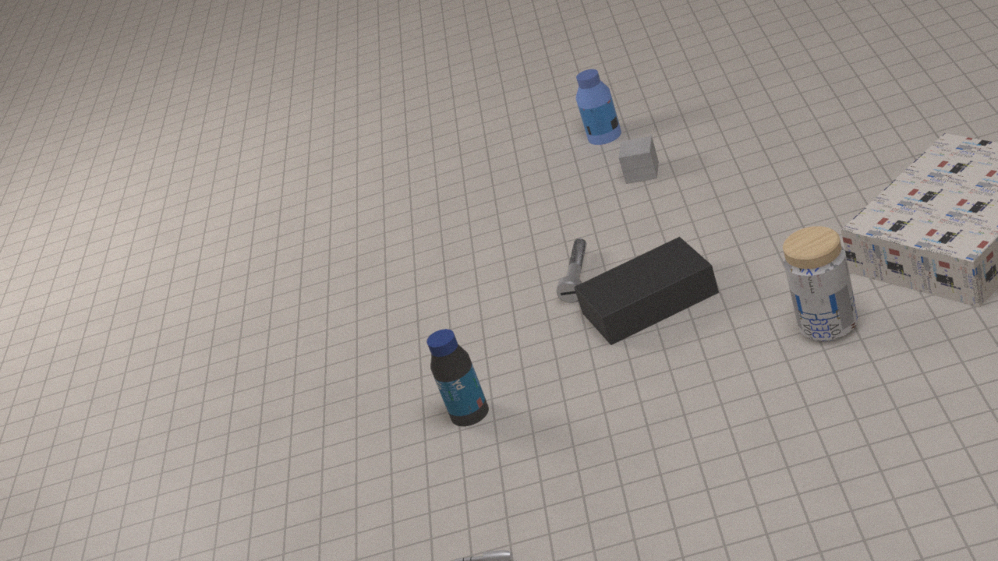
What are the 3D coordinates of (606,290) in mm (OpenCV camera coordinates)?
(118, 11, 1625)

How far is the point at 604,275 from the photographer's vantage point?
165.0cm

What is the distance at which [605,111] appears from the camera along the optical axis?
195.9cm

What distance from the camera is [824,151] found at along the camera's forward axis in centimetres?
180.5

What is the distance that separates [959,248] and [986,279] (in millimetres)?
42

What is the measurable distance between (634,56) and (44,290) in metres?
0.921

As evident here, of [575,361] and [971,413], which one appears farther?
[575,361]

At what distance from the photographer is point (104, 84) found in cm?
272.7

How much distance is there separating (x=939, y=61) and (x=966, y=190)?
1.338 ft

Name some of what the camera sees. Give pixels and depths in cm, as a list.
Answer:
- block [638, 160]: 185.6 cm
- box [646, 290]: 160.2 cm

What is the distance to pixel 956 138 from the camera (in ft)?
5.368

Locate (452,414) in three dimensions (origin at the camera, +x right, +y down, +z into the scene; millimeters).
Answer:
(-49, 142, 1560)

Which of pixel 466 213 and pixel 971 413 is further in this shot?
pixel 466 213

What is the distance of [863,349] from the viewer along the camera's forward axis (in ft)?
4.848

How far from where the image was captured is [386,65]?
2419 mm

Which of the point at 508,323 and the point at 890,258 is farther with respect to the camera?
the point at 508,323

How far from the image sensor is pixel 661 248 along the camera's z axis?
5.452 ft

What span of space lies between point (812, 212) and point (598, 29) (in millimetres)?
697
